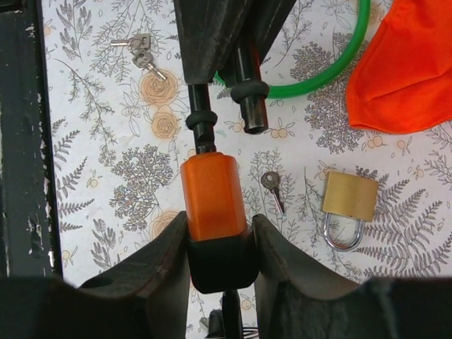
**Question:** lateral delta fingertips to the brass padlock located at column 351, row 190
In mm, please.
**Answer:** right by 118 millimetres

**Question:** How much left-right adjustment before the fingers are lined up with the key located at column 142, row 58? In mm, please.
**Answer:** left by 85 millimetres

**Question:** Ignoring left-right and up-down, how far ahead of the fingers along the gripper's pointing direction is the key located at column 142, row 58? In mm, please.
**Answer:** roughly 239 millimetres

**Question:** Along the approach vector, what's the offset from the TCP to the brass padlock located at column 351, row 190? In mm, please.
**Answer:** roughly 110 millimetres

